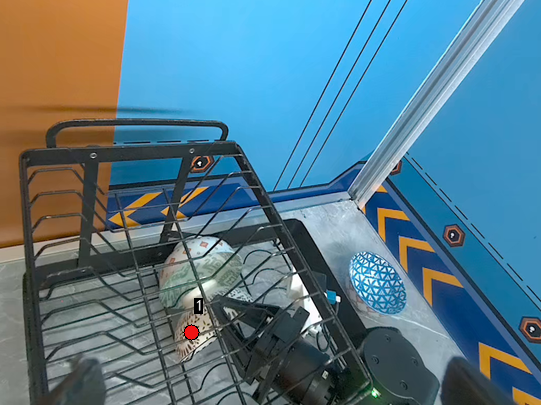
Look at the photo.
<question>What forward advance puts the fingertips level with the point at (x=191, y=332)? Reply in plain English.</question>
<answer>In the gripper's forward direction, the gap from the tips to the point at (x=191, y=332) measures 22.3cm.</answer>
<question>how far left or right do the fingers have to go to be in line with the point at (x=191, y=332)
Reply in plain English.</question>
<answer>With respect to the gripper tips, the lateral displacement of the point at (x=191, y=332) is 9.3cm to the left.</answer>
